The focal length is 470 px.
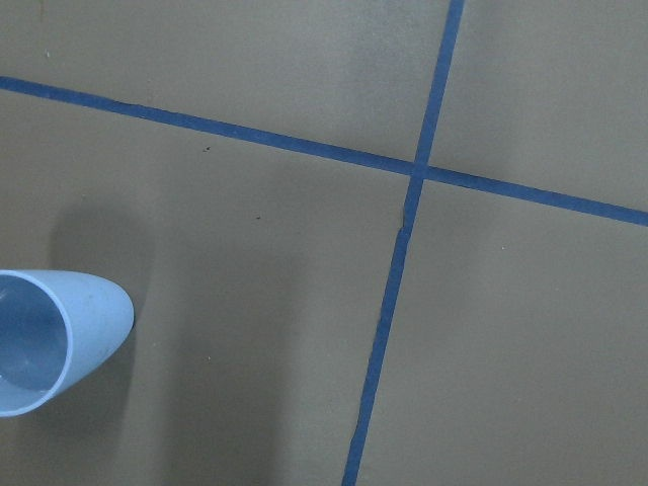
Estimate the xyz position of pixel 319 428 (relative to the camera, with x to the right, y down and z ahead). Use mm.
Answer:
(-4, 141, 353)

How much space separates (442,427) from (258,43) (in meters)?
0.320

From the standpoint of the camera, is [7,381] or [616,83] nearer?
[7,381]

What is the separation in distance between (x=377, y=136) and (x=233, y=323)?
0.178 meters

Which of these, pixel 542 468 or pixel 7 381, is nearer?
pixel 7 381

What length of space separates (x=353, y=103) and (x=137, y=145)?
0.547 ft

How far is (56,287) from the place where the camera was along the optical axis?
260 mm

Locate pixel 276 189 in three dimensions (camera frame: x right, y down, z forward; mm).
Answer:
(-36, -39, 352)

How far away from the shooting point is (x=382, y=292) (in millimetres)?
351

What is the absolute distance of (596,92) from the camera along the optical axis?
0.344 meters

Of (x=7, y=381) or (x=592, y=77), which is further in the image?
(x=592, y=77)

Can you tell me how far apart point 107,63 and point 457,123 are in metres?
0.268

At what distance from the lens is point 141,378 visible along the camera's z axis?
357 millimetres

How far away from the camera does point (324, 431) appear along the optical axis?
35.3 centimetres

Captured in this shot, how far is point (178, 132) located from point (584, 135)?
30.2cm

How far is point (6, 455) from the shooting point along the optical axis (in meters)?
0.361

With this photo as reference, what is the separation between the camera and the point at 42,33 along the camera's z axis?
1.172 ft

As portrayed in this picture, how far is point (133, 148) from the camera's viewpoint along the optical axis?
355 millimetres

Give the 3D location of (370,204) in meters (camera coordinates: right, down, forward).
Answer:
(0.034, -0.028, 0.350)

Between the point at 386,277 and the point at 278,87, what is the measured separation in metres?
0.164

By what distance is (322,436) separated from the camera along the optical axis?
353mm
